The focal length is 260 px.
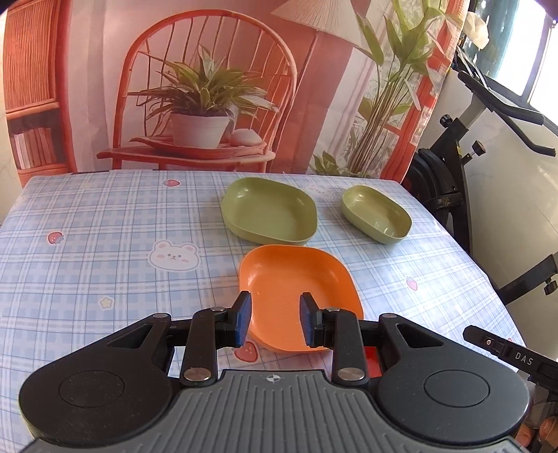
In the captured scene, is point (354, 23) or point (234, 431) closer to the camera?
point (234, 431)

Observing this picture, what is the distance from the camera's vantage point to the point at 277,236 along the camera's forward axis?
1.290 ft

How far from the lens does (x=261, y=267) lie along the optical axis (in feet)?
1.072

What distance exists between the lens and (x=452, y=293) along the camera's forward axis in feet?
1.308

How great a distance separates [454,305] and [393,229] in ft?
0.649

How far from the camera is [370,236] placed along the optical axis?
0.443m

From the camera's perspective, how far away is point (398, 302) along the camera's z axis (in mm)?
356

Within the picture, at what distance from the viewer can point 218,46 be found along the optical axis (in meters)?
0.431

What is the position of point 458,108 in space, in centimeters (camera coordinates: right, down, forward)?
(86.9, -59.6, 88.4)

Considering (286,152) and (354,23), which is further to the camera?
(286,152)

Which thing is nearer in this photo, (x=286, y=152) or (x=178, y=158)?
(x=178, y=158)

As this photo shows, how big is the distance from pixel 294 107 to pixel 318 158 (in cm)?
18.8

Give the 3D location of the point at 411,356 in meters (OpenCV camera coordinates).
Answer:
(0.040, 0.035, 0.061)

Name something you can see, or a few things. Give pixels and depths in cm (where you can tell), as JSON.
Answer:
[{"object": "orange plate", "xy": [296, 289]}, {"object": "exercise bike", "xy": [453, 167], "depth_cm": 75.6}, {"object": "red bowl", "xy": [371, 358]}, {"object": "green plate", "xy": [270, 214], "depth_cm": 42.3}, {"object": "checked tablecloth", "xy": [105, 222], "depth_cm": 32.7}, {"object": "green bowl", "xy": [376, 218], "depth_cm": 50.4}]

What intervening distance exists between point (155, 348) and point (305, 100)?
0.657 m

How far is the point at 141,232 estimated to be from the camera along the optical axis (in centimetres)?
33.5

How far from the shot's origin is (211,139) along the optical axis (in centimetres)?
58.8

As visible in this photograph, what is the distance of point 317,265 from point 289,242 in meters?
0.049
